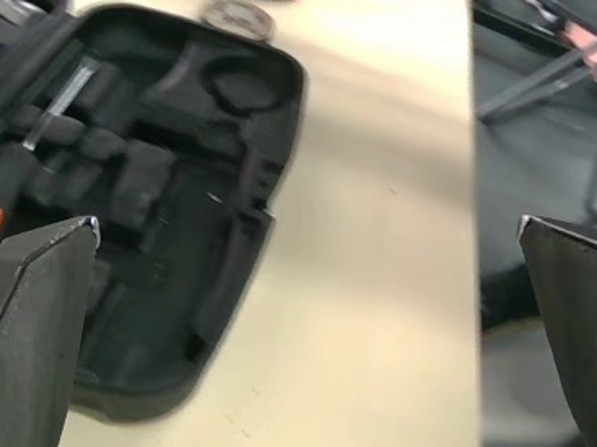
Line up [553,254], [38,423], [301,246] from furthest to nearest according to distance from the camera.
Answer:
[301,246]
[553,254]
[38,423]

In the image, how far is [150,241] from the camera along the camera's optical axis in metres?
0.284

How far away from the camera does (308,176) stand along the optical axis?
1.160ft

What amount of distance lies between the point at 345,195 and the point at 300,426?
13.8cm

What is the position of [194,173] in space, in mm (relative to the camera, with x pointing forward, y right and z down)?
(322, -53, -26)

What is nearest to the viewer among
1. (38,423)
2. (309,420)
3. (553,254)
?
(38,423)

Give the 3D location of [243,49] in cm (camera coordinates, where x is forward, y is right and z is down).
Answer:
(38.1, -3.3, -10.5)

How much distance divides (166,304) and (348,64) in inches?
9.74

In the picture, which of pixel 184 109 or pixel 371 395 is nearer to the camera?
pixel 371 395

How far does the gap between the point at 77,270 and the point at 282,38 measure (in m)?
0.373

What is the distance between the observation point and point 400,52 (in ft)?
1.551

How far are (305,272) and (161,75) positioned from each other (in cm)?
14.2

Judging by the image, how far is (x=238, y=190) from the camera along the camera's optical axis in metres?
0.300

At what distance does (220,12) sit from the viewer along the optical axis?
43.1cm

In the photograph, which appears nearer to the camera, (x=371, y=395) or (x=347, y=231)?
(x=371, y=395)

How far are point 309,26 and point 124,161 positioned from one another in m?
0.222

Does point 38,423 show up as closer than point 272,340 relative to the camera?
Yes

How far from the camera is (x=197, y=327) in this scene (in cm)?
24.5

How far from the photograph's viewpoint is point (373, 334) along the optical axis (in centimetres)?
29.1

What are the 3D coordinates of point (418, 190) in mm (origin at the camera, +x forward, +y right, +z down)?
(368, 67, -19)

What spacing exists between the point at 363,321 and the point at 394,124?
0.159 meters

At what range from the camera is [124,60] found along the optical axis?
14.26 inches

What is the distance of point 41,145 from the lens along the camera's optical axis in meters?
0.292
